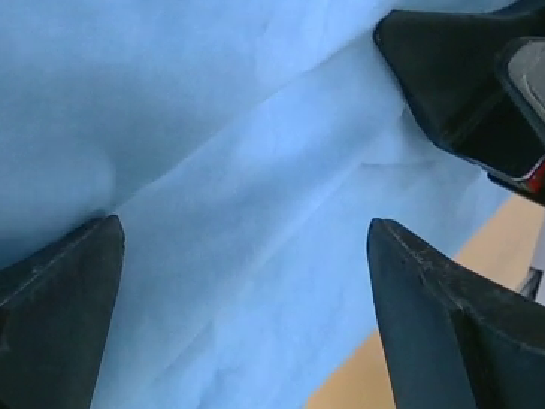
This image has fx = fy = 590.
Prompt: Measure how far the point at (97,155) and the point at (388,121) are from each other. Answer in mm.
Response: About 149 millimetres, straight-line.

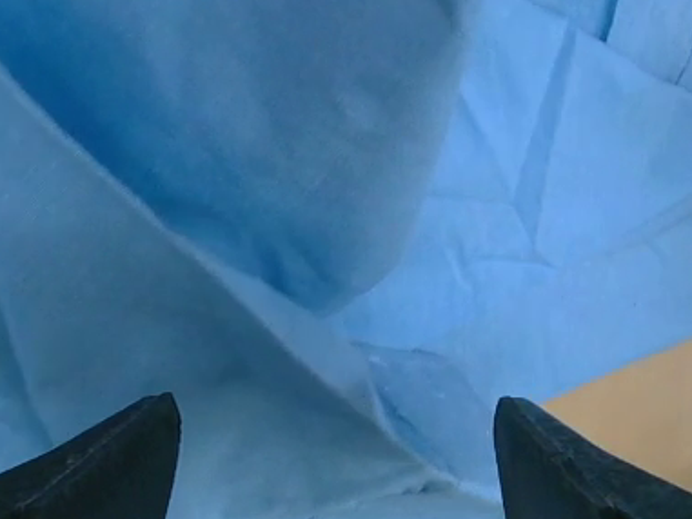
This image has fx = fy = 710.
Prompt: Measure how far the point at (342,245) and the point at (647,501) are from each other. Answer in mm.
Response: About 85 millimetres, straight-line.

